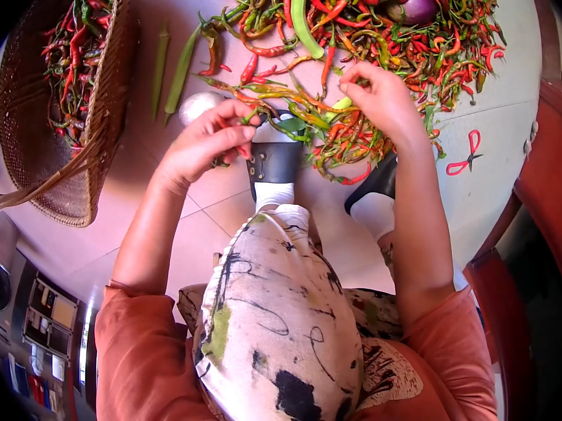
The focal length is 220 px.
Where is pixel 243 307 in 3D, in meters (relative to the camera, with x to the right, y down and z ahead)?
(-0.025, 0.062, 0.129)

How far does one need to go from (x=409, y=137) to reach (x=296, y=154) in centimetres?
21.8

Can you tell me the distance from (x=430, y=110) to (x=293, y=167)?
33.2 centimetres

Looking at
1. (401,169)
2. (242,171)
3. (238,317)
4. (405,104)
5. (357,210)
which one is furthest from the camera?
(357,210)

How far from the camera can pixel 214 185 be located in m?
0.47

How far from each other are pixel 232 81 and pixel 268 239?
27.6 centimetres

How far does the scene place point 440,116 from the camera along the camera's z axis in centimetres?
35.6

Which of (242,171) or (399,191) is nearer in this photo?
(399,191)

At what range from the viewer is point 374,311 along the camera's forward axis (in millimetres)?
341

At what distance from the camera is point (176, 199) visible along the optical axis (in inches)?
9.95

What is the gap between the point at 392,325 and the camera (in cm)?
30.5

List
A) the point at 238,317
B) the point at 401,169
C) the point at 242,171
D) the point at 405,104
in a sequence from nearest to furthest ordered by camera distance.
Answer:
the point at 238,317, the point at 405,104, the point at 401,169, the point at 242,171

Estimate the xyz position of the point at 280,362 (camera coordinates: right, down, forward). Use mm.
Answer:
(-1, 81, 95)

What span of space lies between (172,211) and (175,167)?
2.43 inches

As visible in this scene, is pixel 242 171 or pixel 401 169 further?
pixel 242 171

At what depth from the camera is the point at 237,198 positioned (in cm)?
52.1

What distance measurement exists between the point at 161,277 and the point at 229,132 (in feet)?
0.72

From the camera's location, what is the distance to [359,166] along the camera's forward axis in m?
0.46

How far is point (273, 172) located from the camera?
38.0 cm

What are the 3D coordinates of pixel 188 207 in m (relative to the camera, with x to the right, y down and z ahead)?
(-0.233, -0.006, 0.509)

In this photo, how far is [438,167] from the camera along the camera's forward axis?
0.47 m

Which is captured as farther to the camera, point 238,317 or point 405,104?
point 405,104

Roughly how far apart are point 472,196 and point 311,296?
808 mm
